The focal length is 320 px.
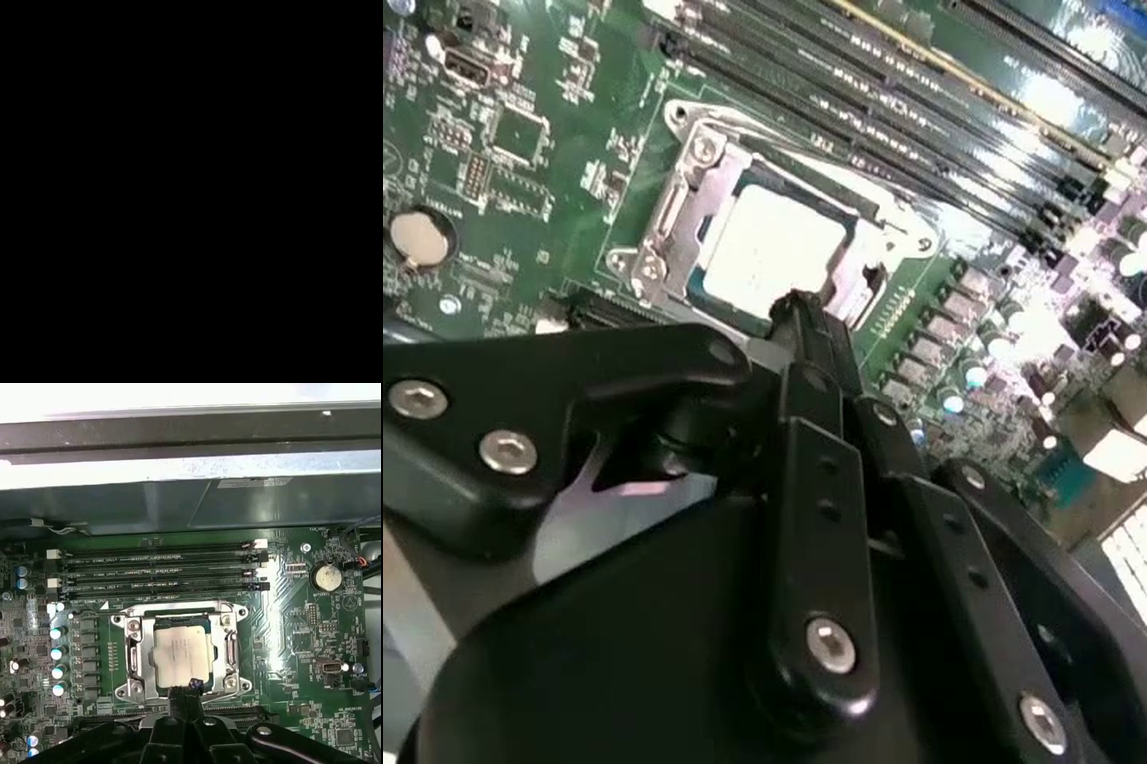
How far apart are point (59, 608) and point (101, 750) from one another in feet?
0.491

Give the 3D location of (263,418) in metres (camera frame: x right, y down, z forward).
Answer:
(0.021, -0.045, 0.092)

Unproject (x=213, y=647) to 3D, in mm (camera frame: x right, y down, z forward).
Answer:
(16, 55, 235)

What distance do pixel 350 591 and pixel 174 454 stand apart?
0.700 ft

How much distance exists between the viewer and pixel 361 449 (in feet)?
0.318

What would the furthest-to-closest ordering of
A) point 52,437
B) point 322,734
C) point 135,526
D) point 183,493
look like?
point 322,734 > point 135,526 > point 183,493 > point 52,437

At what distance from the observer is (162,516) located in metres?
0.190

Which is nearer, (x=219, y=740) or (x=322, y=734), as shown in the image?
(x=219, y=740)

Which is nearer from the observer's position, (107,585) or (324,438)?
(324,438)

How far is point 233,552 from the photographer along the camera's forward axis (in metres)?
0.242

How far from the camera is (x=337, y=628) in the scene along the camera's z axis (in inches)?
9.91

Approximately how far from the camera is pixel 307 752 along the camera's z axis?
3.90 inches

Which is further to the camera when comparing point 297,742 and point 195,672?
point 195,672

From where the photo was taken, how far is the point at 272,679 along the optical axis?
0.245m

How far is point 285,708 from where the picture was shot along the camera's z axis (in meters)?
0.245

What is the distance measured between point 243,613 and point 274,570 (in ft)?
0.135

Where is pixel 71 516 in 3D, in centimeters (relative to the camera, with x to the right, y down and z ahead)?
(-7.2, -3.5, 18.4)

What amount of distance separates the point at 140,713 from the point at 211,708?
0.175ft

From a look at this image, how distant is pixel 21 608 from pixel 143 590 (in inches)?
3.70

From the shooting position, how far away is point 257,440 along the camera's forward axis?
0.305 ft

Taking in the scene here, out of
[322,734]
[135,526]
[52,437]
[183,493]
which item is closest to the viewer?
[52,437]

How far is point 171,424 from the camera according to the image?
0.090 meters

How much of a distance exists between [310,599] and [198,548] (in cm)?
9.5
